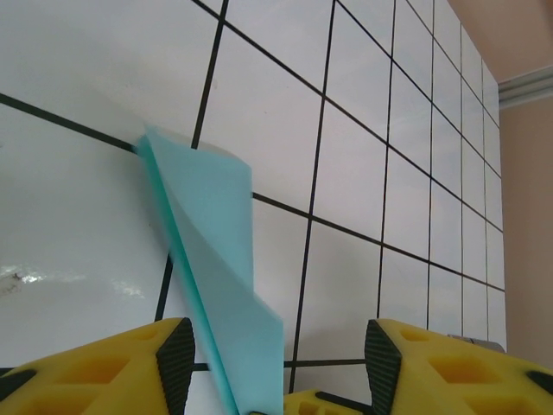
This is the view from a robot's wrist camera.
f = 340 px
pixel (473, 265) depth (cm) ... 47.3
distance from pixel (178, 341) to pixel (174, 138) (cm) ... 12.4
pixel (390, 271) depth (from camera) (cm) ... 31.9
